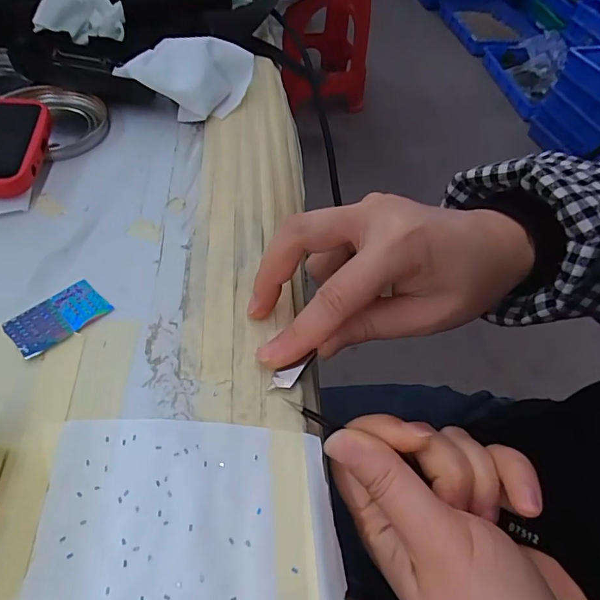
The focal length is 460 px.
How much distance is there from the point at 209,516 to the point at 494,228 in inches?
7.51

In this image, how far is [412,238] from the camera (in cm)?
20.0

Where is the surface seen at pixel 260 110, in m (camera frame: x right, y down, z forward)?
(-0.031, -0.143, 0.343)

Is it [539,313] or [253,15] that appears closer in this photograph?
[539,313]

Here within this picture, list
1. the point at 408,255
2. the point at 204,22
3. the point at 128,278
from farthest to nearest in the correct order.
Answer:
the point at 204,22 → the point at 128,278 → the point at 408,255

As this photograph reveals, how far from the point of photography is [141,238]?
10.12 inches

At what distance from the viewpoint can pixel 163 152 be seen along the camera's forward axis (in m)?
0.309

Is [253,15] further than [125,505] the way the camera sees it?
Yes

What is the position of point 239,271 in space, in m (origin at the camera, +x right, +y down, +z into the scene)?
(-0.033, -0.015, 0.246)

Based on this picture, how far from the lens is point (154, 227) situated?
10.28 inches

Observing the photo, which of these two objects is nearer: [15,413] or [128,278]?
[15,413]

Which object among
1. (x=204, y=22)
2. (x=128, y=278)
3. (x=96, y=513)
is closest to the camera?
(x=96, y=513)

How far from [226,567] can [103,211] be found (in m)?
0.203

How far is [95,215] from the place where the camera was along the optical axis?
0.858 ft

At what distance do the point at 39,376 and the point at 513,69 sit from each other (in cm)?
250.4

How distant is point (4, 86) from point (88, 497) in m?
0.347

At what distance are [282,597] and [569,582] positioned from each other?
11.6cm

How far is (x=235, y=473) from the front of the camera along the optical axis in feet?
0.597

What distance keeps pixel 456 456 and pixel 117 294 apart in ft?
0.581

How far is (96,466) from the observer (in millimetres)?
177

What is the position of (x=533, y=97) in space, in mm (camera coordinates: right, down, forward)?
(1003, -873, 2030)

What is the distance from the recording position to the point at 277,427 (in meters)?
0.197

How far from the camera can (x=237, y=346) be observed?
21.8cm
